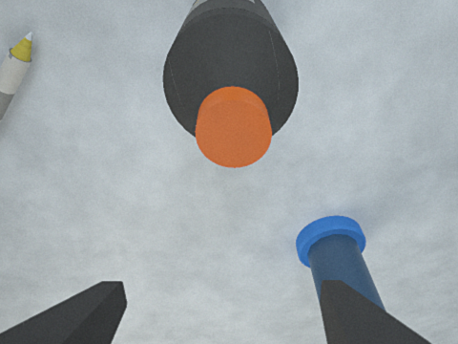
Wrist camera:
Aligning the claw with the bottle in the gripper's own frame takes 0mm right and 69mm up.
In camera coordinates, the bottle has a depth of 125mm.
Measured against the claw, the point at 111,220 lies left.
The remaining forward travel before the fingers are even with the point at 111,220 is 232mm.
